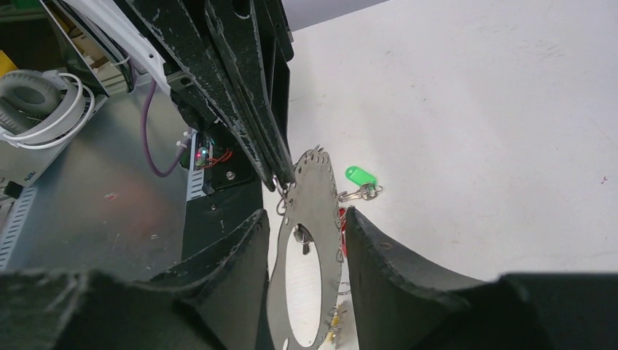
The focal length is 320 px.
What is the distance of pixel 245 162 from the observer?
501mm

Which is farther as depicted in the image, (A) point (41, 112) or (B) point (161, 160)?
(A) point (41, 112)

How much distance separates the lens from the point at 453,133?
0.439m

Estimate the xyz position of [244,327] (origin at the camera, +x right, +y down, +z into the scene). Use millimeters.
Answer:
(-20, 46, 97)

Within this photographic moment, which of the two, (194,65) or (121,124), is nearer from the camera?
(194,65)

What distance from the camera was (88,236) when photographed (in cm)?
51.4

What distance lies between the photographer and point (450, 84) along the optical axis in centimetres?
48.7

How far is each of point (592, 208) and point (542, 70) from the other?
0.224 m

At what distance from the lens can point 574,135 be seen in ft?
1.285

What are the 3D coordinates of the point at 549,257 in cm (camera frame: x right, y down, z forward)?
(25.3, 8.4, 32.9)

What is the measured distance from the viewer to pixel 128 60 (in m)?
0.713

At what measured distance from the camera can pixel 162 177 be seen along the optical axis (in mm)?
542

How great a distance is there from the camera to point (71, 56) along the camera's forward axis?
67.6 centimetres

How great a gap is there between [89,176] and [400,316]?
2.261 feet

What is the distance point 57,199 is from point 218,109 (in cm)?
61.9

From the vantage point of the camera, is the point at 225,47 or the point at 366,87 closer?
the point at 225,47

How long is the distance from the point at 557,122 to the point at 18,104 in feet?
3.285

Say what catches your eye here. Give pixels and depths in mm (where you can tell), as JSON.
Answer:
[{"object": "green-capped key", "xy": [358, 175], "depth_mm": 439}, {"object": "keyring", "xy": [321, 181]}]
